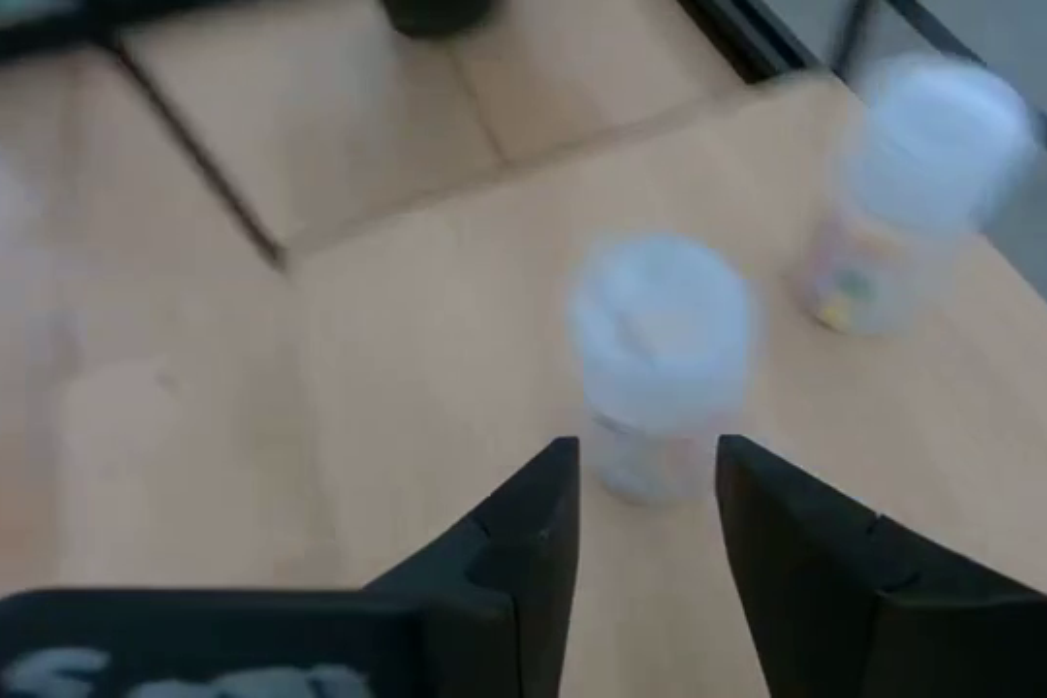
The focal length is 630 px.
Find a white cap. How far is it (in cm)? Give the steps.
Position in the image: (943, 146)
Edge pixels: (922, 233), (960, 61)
Size in pixels = √((960 − 922)² + (233 − 61)²) = 176 px
Real size ≈ 3.6 cm
Depth = focal length × real size ÷ size in pixels = 630 × 3.6 ÷ 176 = 12.9 cm
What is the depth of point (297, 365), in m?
0.226
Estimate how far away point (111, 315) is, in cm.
24.1
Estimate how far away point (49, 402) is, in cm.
22.4
